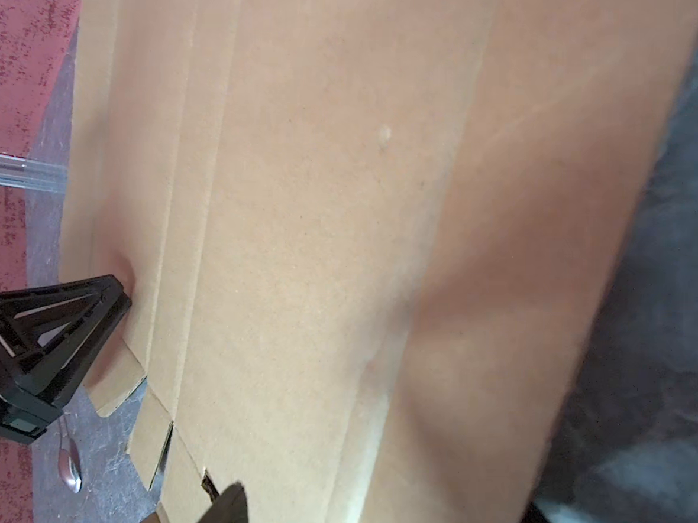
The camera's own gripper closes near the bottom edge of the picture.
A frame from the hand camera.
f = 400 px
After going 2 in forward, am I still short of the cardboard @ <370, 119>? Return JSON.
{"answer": true}

